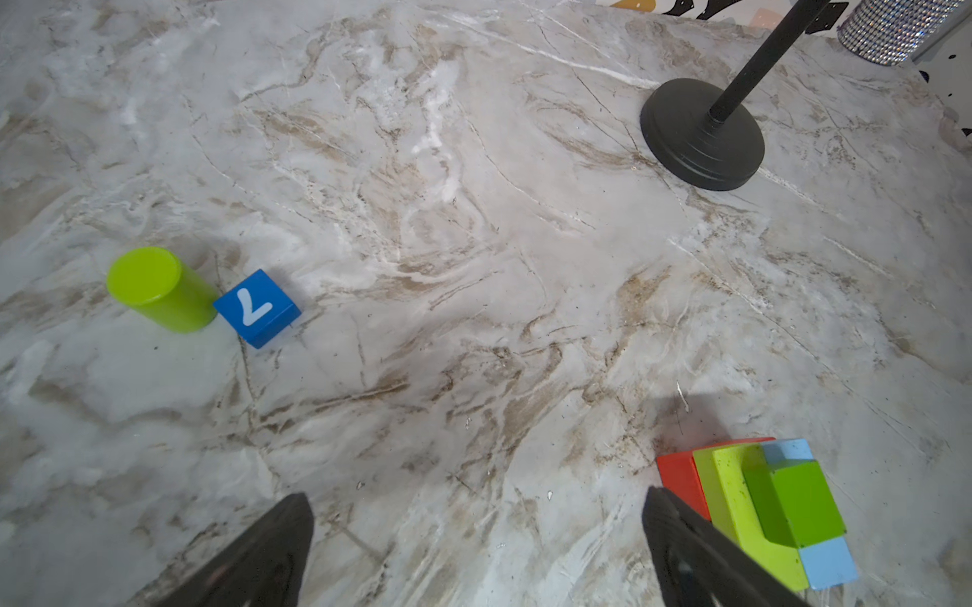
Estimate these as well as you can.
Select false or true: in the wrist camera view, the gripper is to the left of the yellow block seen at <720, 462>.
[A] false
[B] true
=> B
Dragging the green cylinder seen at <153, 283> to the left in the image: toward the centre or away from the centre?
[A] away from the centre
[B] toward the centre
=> A
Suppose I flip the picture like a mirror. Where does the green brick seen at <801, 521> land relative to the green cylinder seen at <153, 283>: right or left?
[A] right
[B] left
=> B
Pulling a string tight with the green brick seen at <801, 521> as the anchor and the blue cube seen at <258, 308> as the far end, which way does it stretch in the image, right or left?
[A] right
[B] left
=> B
